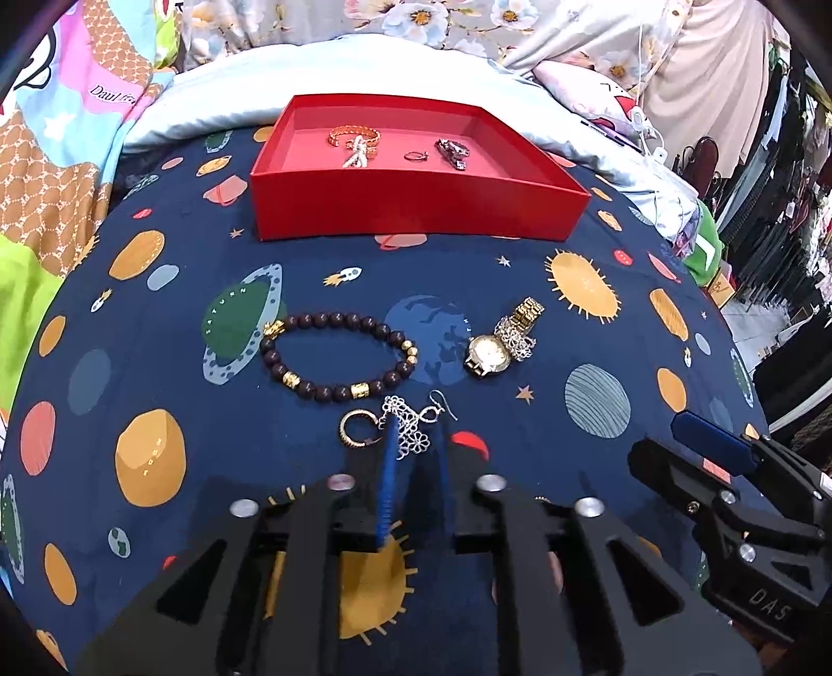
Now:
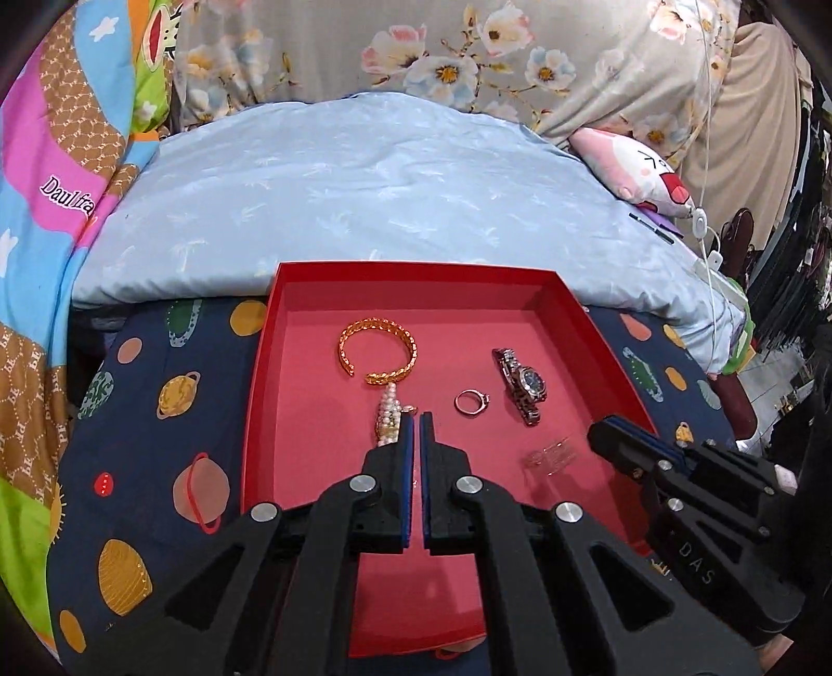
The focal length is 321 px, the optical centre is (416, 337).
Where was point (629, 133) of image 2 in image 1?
[591, 66]
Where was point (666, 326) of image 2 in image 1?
[599, 176]
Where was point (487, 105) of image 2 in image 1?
[457, 43]
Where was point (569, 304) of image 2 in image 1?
[490, 120]
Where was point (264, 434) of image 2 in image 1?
[281, 146]
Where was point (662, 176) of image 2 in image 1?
[616, 97]
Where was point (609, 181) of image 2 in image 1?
[566, 100]
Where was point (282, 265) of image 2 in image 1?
[295, 97]
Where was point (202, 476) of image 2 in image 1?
[228, 186]
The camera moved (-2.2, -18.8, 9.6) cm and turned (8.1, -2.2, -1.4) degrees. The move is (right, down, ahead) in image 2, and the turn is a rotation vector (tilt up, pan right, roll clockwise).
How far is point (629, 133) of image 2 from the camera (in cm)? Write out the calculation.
Match in image 1: (591, 66)
Lens distortion: too large to triangulate
Depth ≈ 75.4 cm
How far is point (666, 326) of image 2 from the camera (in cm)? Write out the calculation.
Match in image 1: (599, 176)
Lens distortion: too large to triangulate
Depth ≈ 34.8 cm
